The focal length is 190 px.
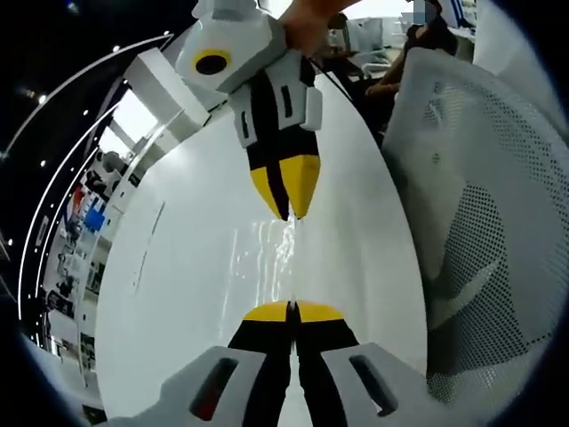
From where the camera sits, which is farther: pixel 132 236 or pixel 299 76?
pixel 132 236

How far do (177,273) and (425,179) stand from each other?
42.5 cm

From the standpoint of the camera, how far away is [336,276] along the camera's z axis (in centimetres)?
18.9

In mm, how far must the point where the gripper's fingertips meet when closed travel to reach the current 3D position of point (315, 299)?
77

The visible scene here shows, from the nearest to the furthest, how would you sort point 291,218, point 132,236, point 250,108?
point 250,108, point 291,218, point 132,236

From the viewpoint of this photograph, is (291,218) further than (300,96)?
Yes

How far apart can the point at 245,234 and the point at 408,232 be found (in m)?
0.22

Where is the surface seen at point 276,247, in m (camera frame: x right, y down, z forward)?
(-0.017, 0.043, 0.241)

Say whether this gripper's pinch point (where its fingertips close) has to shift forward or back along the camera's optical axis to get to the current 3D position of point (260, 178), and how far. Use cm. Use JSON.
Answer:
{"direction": "forward", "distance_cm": 3.0}

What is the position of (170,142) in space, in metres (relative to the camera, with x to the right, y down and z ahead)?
(-2.062, -1.234, 2.609)

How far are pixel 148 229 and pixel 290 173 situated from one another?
553 mm

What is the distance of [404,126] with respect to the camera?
198mm

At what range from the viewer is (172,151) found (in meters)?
0.85

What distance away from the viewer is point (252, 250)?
0.835 feet

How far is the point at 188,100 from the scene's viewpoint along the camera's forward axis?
10.245ft

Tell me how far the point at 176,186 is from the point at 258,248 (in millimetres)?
434

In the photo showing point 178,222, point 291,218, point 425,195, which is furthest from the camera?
point 178,222

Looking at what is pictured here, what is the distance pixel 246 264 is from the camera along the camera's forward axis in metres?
0.24

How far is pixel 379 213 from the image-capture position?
20.4 cm

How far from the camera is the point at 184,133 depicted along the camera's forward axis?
10.928 ft

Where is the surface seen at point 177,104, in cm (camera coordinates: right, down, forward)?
(-243.8, -238.0, 303.9)

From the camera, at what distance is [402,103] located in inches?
7.22

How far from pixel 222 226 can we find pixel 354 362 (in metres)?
0.30

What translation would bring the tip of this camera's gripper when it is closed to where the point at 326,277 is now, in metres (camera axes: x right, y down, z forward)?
(0.042, 0.018, 0.068)

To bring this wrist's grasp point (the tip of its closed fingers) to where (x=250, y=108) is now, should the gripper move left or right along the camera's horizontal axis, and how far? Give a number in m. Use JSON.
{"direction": "left", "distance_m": 0.030}

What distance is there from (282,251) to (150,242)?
0.42m

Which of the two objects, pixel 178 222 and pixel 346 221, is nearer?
pixel 346 221
